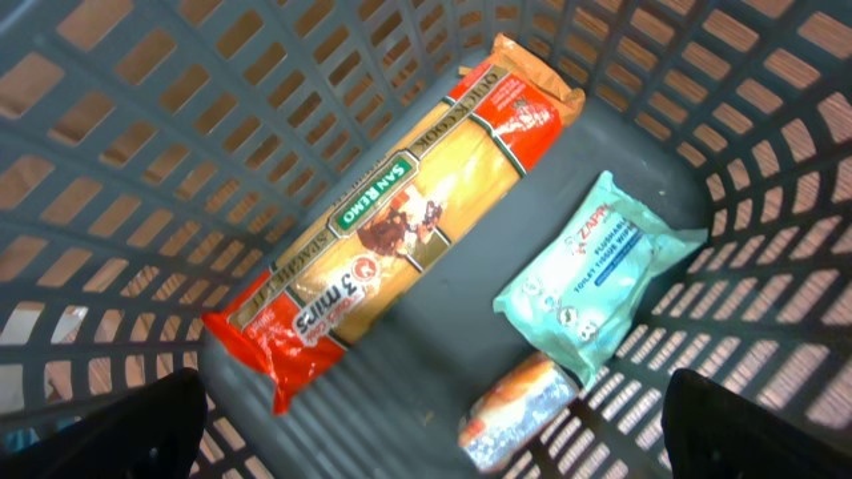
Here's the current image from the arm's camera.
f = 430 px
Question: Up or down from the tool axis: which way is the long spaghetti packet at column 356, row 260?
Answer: Down

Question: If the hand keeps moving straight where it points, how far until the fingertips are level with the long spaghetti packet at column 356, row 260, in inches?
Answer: 7.8 in

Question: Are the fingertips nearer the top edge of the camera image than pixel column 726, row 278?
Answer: No

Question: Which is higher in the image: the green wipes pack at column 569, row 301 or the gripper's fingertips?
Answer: The green wipes pack at column 569, row 301

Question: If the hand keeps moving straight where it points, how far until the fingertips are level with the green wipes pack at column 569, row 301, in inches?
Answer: 6.7 in

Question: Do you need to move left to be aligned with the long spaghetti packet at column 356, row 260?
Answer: Yes

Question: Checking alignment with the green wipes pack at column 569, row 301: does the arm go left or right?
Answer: Right

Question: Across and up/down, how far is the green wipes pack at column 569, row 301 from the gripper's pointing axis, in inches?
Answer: 3.7 in right, 3.6 in down

